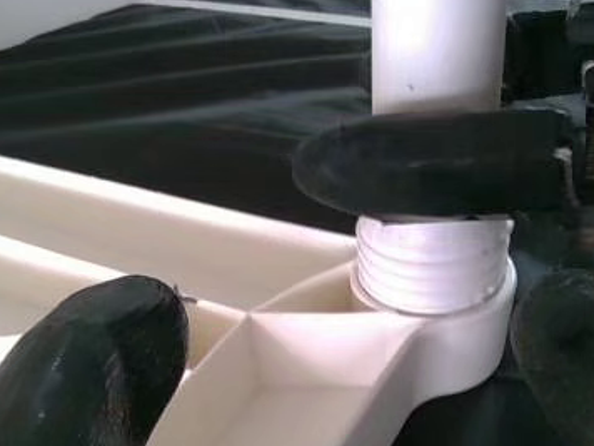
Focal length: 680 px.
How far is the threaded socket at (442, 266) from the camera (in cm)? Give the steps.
Physical size ≈ 4.8 cm
Edges: (354, 265), (508, 267)
Size in the image = √((508 − 354)² + (267 − 265)²) = 154 px
Depth = focal length × physical size / size in the image = 680 × 4.8 / 154 = 21.2 cm
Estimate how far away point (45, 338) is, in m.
0.074
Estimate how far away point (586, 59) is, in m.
0.169
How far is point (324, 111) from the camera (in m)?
0.415
